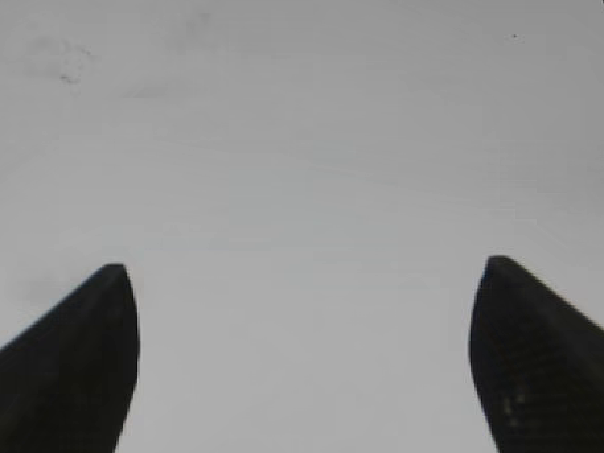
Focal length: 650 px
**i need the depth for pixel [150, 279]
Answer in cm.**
35.0 cm

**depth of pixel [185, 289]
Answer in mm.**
348 mm

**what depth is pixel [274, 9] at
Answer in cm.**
47.6 cm

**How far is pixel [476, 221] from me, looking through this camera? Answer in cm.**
38.4 cm

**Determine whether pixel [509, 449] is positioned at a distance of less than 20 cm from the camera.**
yes

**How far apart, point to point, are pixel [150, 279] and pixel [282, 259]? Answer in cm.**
7.1 cm

